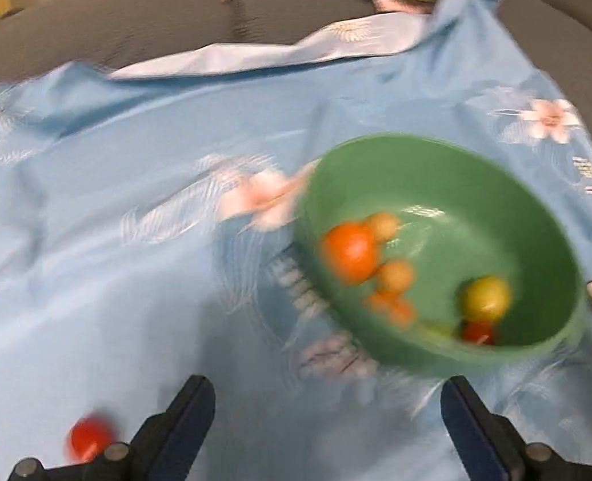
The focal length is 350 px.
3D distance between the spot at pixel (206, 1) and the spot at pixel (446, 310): 22 inches
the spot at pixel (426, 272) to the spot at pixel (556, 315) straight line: 5 inches
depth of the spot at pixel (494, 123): 21 inches
